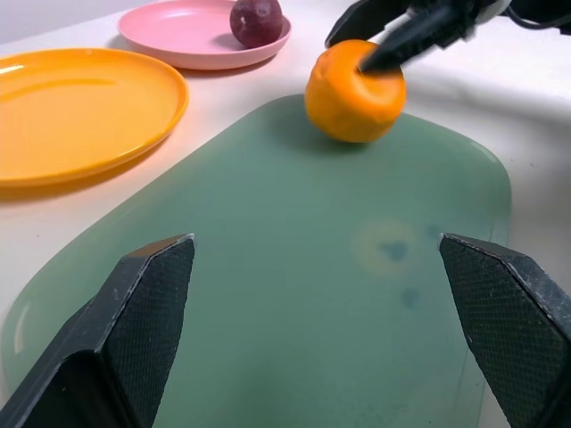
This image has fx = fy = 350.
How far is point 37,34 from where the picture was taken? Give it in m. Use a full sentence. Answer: The distance from the camera to point 37,34 is 0.427 meters.
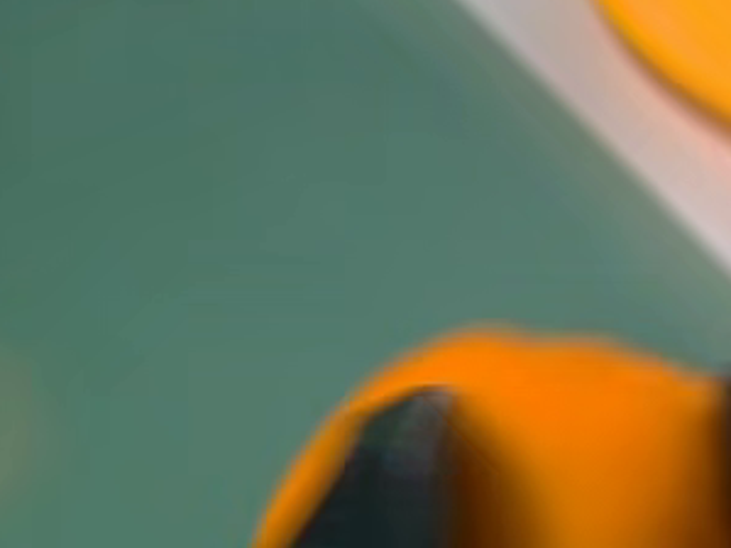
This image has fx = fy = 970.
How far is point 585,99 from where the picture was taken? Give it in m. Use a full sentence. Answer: The distance from the camera to point 585,99 is 0.241 meters.
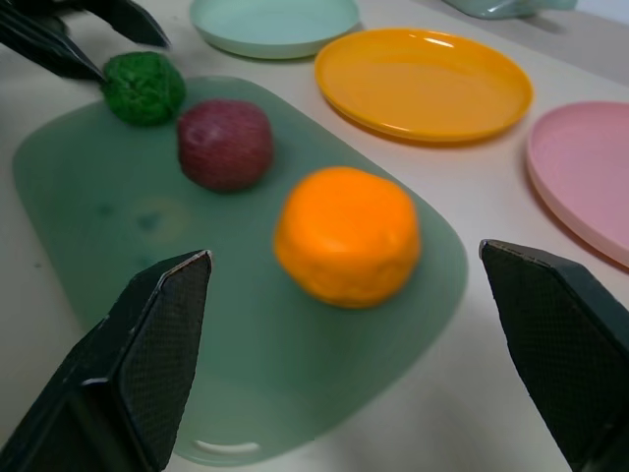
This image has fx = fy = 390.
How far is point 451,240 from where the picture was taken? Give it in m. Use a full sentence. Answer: The distance from the camera to point 451,240 is 0.244 meters.
